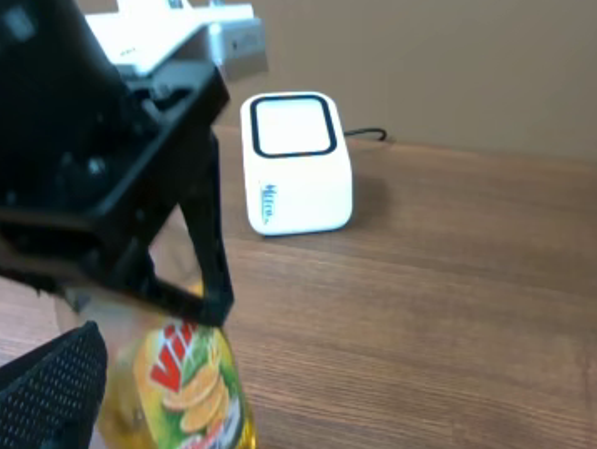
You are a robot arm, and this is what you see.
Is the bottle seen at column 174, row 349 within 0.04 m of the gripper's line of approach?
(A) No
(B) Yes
(A)
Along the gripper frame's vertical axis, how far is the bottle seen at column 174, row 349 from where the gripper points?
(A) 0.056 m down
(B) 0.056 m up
(A)
